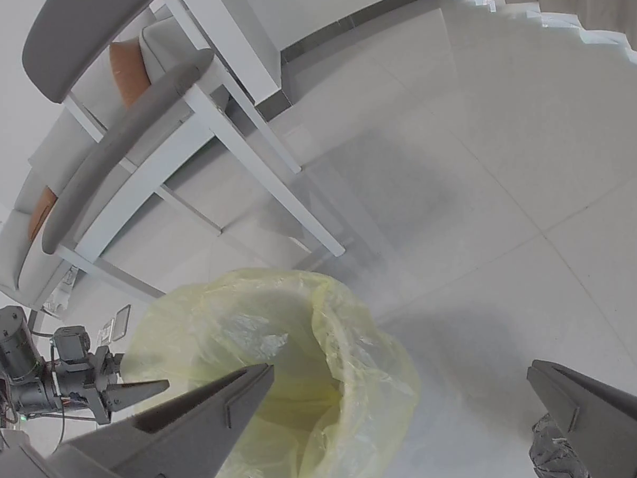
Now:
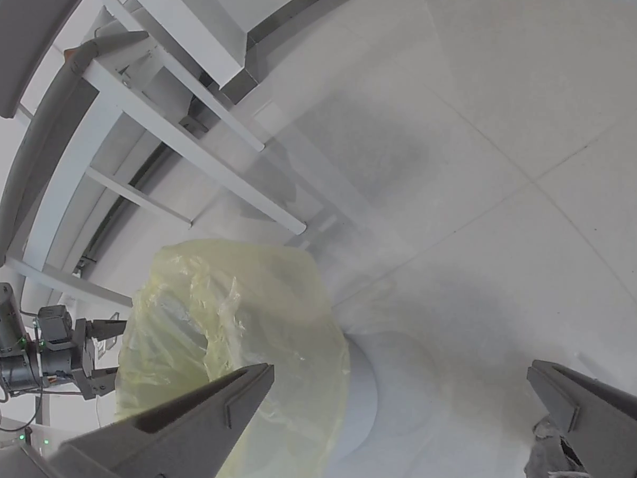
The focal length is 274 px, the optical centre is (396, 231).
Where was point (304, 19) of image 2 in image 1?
[336, 46]
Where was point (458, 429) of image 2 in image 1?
[470, 430]
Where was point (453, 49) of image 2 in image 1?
[480, 104]
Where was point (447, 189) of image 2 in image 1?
[470, 233]
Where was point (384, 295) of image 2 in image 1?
[413, 318]
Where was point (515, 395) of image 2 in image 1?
[517, 404]
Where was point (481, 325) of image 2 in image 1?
[493, 346]
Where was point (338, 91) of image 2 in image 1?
[373, 128]
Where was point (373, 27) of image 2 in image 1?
[405, 69]
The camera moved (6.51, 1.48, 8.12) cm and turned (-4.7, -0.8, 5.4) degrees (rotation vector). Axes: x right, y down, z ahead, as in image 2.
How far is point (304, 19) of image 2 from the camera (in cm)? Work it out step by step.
In image 1: (336, 46)
Lens distortion: too large to triangulate
Estimated depth ≈ 123.6 cm
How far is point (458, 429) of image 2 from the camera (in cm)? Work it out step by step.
In image 1: (470, 430)
Lens distortion: too large to triangulate
Estimated depth ≈ 28.2 cm
